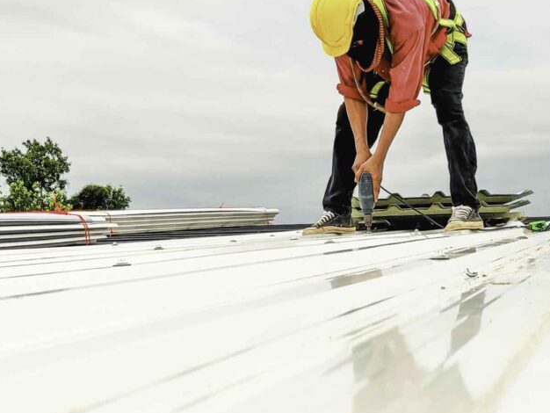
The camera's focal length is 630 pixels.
Distance of the power drill from the lens?
The z-distance from the camera to the power drill is 258 centimetres.
Please estimate how far the yellow hard hat near (x=335, y=18) lies from the black face mask near (x=365, y=38).
The Euclidean distance from the yellow hard hat near (x=335, y=18) to the black face mask near (x=365, y=38) measures 16 centimetres.
Determine the distance from the power drill near (x=366, y=199) to the safety harness near (x=439, y=22).
The vector from the power drill near (x=366, y=199) to the safety harness near (x=439, y=22) has a length of 85 centimetres.
Tell me if the safety harness is beyond 700 centimetres from the camera. Reply YES or NO.
NO
Tell me how far into the scene the yellow hard hat sits, measured from the camera.
The yellow hard hat is at a depth of 239 centimetres.
Distance, the point at (x=446, y=99) to the point at (x=370, y=80)?
From the point at (x=446, y=99) to the point at (x=370, y=80) it is 37 centimetres.
